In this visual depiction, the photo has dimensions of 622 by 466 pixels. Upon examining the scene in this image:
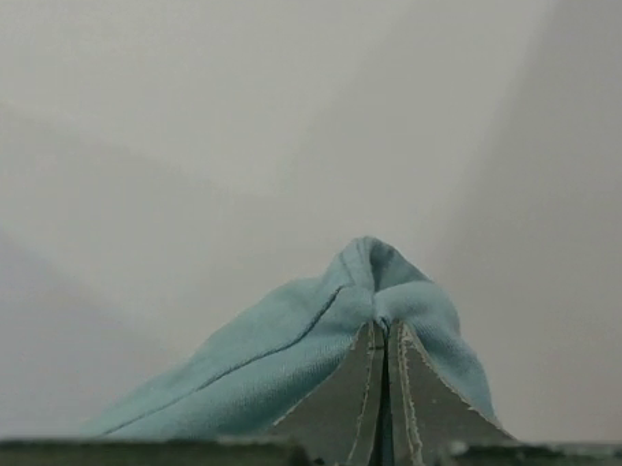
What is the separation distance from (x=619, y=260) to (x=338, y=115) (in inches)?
15.13

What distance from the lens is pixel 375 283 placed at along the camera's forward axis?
154 mm

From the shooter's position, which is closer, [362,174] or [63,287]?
[362,174]

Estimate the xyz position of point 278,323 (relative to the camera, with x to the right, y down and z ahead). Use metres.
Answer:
(-0.008, 0.024, 0.161)

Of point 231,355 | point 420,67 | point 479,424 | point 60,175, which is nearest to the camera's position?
point 479,424

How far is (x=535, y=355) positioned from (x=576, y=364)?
5.5 cm

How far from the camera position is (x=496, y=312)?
72.9cm

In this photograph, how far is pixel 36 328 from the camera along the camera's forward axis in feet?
2.88

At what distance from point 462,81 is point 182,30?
327 mm

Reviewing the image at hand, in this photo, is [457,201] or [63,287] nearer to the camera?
[457,201]

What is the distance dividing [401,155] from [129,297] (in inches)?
16.36

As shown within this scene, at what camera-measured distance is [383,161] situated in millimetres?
709

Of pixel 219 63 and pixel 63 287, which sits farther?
pixel 63 287

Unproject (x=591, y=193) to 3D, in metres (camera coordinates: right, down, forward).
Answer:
(0.332, -0.048, 0.664)

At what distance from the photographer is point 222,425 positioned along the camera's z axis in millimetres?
156

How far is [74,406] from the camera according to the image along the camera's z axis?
906mm

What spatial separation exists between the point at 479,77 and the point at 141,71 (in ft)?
1.30

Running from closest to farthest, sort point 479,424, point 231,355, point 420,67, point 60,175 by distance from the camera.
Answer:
1. point 479,424
2. point 231,355
3. point 420,67
4. point 60,175

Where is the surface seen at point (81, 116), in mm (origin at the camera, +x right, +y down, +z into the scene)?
(-276, -141, 775)

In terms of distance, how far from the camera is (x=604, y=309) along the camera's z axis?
2.288 feet

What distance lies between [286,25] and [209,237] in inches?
10.92

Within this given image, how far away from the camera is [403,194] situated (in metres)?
0.71

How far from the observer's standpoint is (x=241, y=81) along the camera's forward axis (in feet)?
2.36
